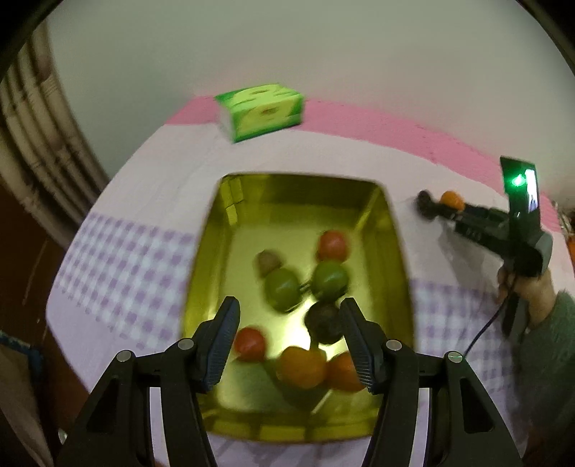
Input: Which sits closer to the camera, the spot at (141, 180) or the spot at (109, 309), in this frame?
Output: I'd say the spot at (109, 309).
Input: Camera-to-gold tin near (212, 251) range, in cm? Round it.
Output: 20 cm or so.
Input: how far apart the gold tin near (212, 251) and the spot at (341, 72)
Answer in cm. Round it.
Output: Best guess: 44 cm.
